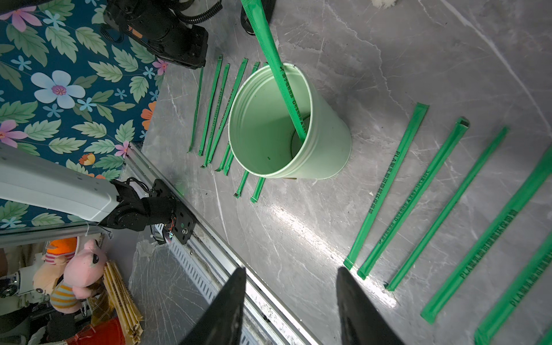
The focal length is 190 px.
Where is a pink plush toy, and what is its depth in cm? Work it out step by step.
Position in the image: (83, 272)
Endpoints: (65, 269), (91, 284)
Apparent size = √((91 - 65)² + (284 - 269)²) = 30 px
Physical size ≈ 9.0 cm
Depth = focal length × physical size / apparent size = 190 × 9.0 / 30 = 57.0 cm
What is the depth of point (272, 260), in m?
0.356
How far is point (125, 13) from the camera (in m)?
0.248
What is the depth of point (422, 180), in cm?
25.0
